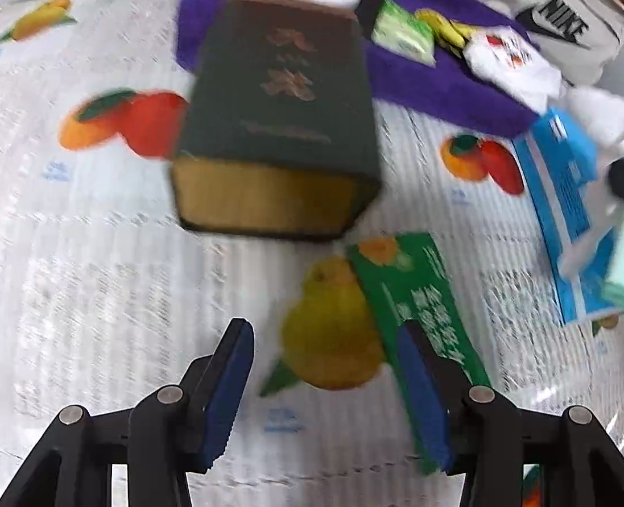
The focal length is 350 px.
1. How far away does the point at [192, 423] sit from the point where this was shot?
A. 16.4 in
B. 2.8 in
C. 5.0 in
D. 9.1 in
B. 2.8 in
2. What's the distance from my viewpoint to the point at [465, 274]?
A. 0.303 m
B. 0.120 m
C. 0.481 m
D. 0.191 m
D. 0.191 m
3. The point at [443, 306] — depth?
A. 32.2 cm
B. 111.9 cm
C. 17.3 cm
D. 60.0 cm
C. 17.3 cm
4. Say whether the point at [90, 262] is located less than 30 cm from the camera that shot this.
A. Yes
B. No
A. Yes
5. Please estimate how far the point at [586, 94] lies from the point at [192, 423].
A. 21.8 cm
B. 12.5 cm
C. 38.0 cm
A. 21.8 cm
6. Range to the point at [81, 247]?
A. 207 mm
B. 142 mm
B. 142 mm
